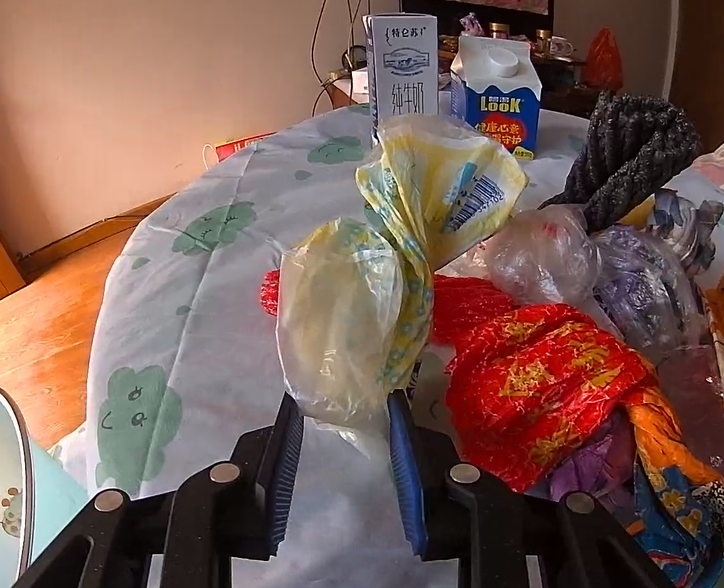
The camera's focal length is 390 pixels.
<question>Does the spot at pixel x=574, y=390 or the spot at pixel x=433, y=128 sit farther from the camera?</question>
<answer>My answer is the spot at pixel x=433, y=128.</answer>
<question>If I'm looking through this camera, how far away is the spot at pixel x=125, y=80?</question>
<answer>Somewhere near 112.3 centimetres.</answer>
<question>Need depth of the spot at pixel x=232, y=157 from the camera.</question>
<answer>Roughly 34.4 centimetres from the viewpoint.</answer>
<question>How far off is the spot at pixel x=433, y=128 from the spot at pixel x=125, y=80?</question>
<answer>Estimated: 155.6 centimetres.</answer>
<question>Report the depth value at the spot at pixel x=137, y=408.</question>
<answer>It's 14.4 centimetres away.</answer>
<question>Depth to the spot at pixel x=307, y=542, please.</question>
<answer>It's roughly 10.5 centimetres from the lens.</answer>
<question>If I'm looking through this camera, how far away is the spot at pixel x=201, y=325?</question>
<answer>Approximately 18.1 centimetres.</answer>
